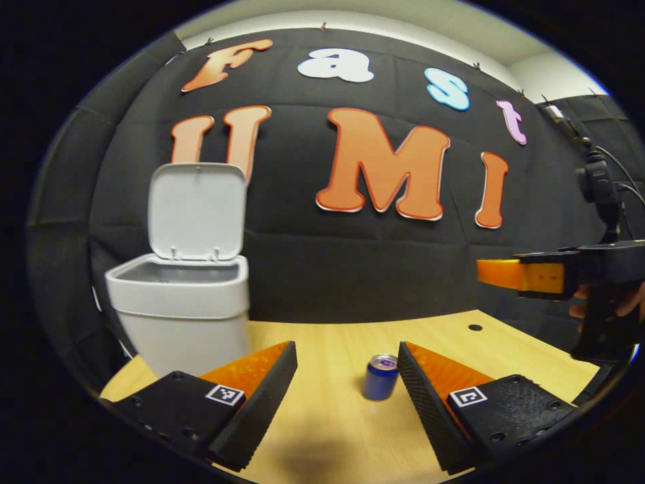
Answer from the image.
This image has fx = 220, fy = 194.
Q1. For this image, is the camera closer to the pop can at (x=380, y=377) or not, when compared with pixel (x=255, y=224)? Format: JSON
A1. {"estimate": true}

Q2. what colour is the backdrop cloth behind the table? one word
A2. black

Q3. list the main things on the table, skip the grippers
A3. bin with its lid up, drink can

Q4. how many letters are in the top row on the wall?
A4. four letters

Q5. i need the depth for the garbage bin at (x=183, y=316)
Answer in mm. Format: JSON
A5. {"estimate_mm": 210}

